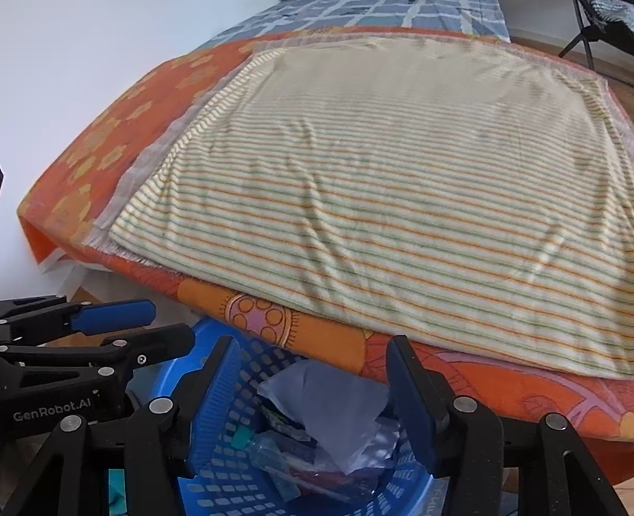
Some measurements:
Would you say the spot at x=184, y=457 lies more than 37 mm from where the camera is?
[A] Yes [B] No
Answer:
[A]
